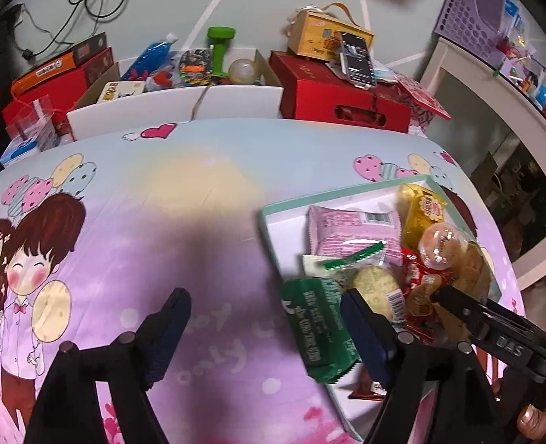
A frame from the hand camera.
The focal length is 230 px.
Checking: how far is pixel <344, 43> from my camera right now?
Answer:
40.5 cm
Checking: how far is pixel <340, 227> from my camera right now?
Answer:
21.0 cm
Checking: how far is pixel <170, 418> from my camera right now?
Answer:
11.8 cm
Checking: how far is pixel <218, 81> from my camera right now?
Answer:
45.4 cm
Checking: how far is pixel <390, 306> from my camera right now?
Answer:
16.4 cm
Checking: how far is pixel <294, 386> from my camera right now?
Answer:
15.2 cm
